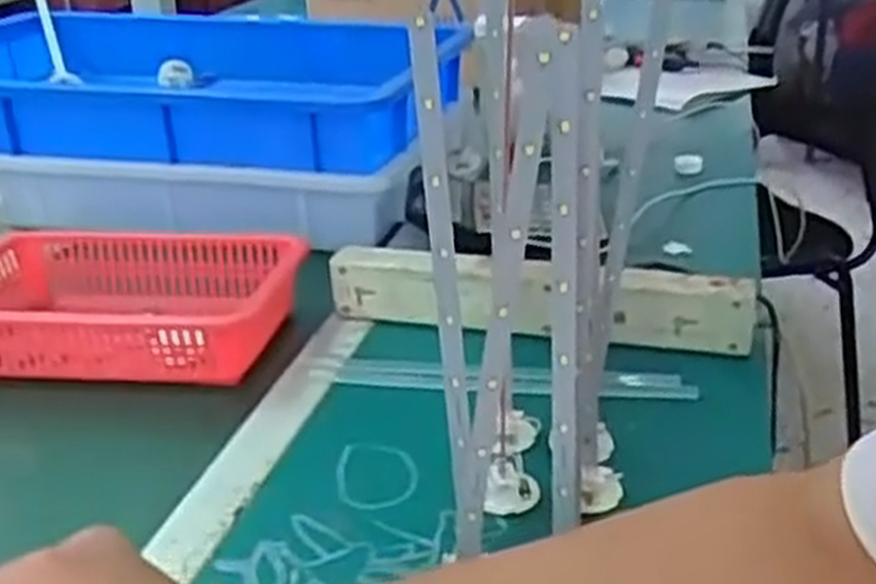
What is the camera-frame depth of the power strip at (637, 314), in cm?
79.4
